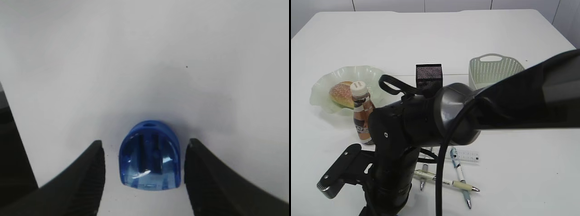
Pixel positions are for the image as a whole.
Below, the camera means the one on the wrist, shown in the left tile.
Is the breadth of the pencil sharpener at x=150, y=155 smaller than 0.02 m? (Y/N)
N
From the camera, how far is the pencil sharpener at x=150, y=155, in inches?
5.1
